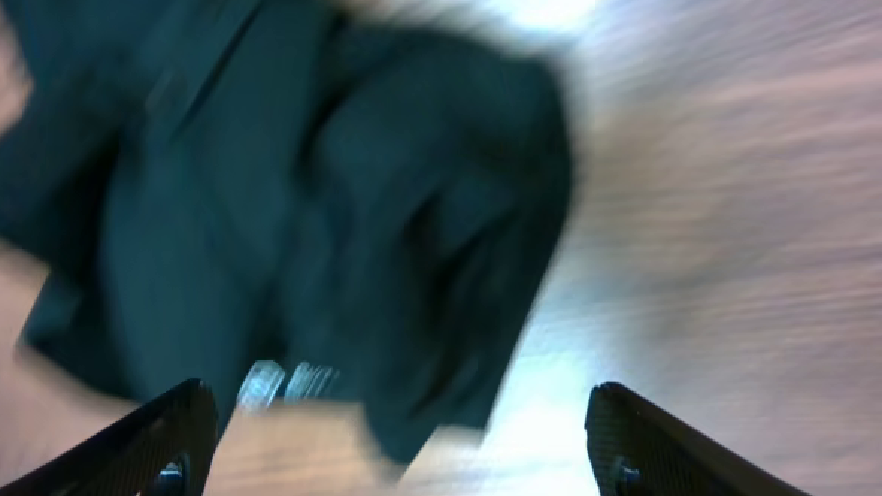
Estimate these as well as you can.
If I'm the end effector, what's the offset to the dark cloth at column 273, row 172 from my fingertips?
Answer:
About 60 mm to the left, 1 mm up and 145 mm forward.
